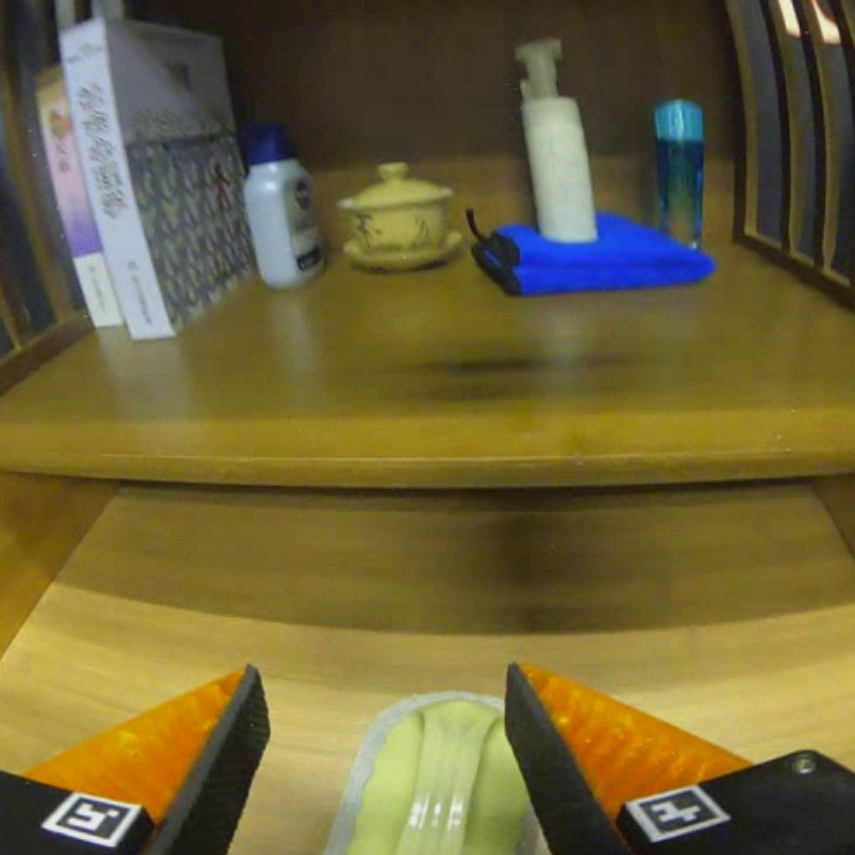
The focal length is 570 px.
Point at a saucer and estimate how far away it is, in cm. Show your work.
Position in the image: (403, 261)
Edge pixels: (348, 257), (462, 248)
Apparent span = √((462 - 348)² + (257 - 248)²) = 114 px
Physical span ≈ 8.0 cm
Depth = focal length · physical span / apparent span = 570 · 8.0 / 114 = 40.0 cm
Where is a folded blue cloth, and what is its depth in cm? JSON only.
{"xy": [599, 259], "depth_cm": 30.8}
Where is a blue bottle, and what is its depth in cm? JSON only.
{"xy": [678, 165], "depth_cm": 31.1}
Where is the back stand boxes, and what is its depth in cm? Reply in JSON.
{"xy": [148, 172], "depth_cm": 28.3}
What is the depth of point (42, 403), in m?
0.272
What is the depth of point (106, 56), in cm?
21.9
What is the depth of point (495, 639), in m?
0.238
